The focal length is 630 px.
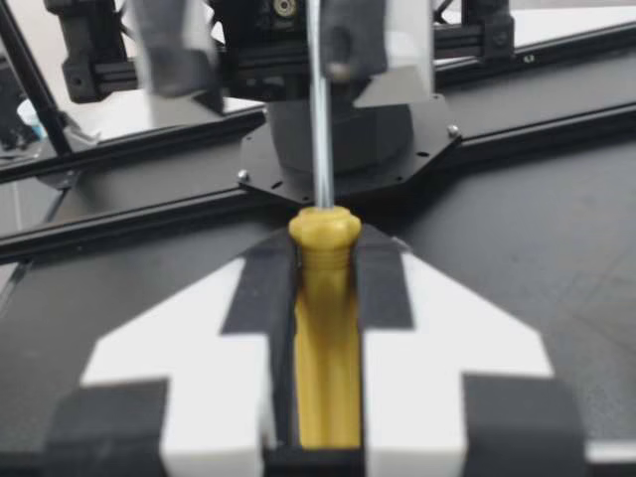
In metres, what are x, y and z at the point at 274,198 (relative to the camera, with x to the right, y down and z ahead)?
(-0.034, -0.042, 0.542)

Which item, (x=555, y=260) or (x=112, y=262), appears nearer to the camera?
(x=555, y=260)

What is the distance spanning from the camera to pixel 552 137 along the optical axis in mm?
562

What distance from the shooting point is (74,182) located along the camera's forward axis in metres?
0.711

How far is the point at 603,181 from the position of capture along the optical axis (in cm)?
50.3

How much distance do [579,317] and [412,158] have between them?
0.208 meters

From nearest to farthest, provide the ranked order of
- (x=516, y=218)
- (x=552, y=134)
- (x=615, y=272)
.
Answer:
(x=615, y=272) < (x=516, y=218) < (x=552, y=134)

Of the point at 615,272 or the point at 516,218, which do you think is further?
the point at 516,218

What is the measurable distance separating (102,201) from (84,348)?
23.0 cm

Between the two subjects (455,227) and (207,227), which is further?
(207,227)

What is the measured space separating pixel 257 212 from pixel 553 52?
1.283 ft

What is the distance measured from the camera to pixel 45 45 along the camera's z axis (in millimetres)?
679

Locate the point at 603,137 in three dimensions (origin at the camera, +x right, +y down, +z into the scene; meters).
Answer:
(0.254, -0.097, 0.557)

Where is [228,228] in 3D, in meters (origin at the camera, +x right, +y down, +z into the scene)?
(-0.077, -0.018, 0.561)

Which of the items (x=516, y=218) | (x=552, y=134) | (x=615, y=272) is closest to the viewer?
(x=615, y=272)

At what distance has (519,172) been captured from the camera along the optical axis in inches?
21.18

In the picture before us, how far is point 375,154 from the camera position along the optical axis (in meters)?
0.538

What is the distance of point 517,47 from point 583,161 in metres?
0.240

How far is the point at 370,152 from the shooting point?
1.754 feet

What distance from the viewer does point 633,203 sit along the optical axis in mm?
472

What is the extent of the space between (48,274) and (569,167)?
0.460 meters

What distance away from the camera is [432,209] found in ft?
1.705

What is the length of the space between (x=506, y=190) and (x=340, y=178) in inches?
5.41
